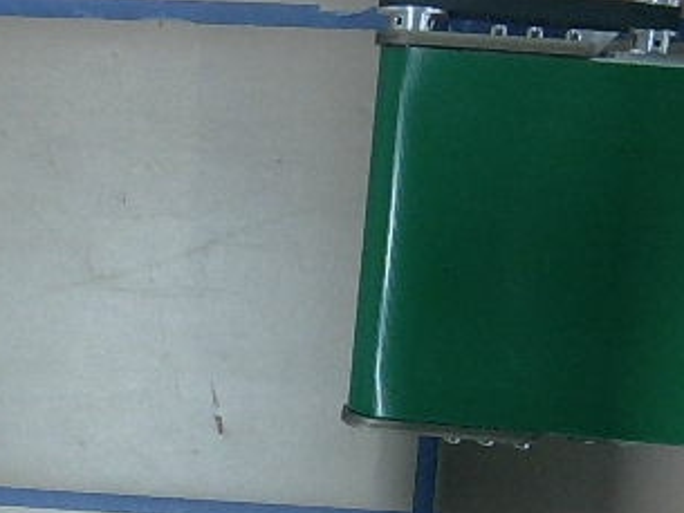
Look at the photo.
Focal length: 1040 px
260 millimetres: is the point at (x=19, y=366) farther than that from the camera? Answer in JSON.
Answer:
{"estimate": true}
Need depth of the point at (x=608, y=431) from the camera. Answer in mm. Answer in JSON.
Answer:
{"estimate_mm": 422}
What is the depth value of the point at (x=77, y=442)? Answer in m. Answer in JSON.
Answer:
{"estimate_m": 0.502}
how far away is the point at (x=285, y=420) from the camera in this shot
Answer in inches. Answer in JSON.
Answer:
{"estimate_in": 19.7}
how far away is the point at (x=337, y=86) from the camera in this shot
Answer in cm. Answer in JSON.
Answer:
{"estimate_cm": 48.1}
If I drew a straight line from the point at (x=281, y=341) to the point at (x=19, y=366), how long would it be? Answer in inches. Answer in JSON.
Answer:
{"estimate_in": 5.1}
